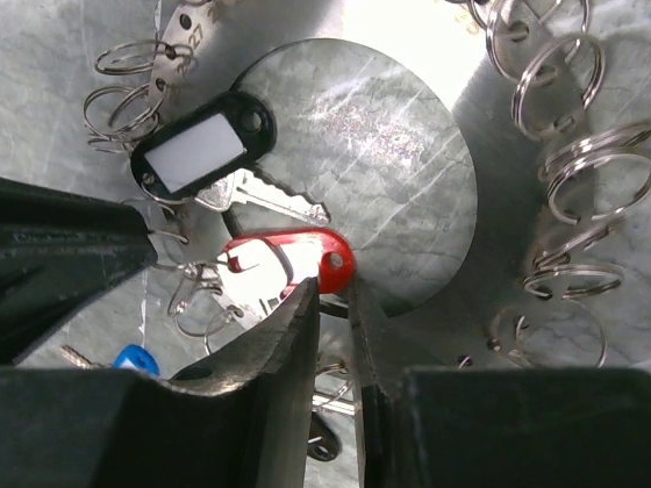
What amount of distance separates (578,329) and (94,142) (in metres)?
0.179

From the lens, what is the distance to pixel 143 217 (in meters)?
0.166

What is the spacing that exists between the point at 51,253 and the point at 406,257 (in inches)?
4.01

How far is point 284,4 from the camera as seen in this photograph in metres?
0.120

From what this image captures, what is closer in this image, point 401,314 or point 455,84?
point 455,84

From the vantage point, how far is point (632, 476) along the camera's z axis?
0.029 metres

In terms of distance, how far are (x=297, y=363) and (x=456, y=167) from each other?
0.064 m

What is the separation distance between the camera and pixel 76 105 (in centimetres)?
17.3

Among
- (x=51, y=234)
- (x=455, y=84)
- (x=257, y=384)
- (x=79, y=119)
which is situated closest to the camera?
(x=257, y=384)

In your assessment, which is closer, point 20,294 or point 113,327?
point 20,294

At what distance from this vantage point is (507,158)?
0.364 feet

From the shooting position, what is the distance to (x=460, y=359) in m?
0.142

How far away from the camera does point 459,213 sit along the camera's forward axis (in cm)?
12.3

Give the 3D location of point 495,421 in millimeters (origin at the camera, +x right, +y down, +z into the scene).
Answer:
(12, 12, 31)

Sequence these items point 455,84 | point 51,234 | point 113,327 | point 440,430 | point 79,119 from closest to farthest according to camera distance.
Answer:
point 440,430
point 455,84
point 51,234
point 79,119
point 113,327

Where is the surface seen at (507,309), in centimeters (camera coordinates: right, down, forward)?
(5.2, 1.9, 12.9)

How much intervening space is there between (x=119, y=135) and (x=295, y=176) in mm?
75

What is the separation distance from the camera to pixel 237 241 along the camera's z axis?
0.161 m

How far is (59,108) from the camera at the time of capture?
0.178 meters

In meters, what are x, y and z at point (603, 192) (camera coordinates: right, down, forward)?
(0.066, -0.012, 0.105)

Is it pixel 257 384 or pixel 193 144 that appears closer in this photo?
pixel 257 384

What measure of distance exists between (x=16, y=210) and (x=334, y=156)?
91 mm

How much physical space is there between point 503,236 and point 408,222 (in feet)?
0.088
